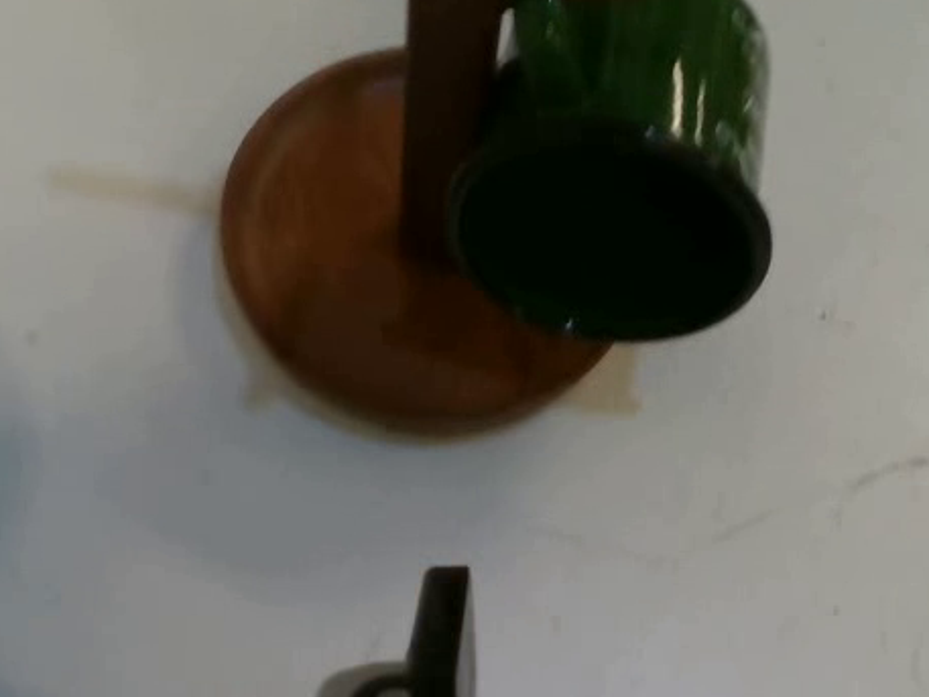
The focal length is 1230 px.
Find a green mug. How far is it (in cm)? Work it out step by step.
Pixel: (608, 220)
Edges: (493, 103), (757, 179)
Size in pixels = √((757 - 493)² + (179 - 103)²) = 275 px
True size ≈ 7.4 cm
Distance from the camera = focal length · true size / size in pixels = 1230 · 7.4 / 275 = 33.1 cm
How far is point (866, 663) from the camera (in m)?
0.396
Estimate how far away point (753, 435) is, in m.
0.426
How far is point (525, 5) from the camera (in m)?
0.306
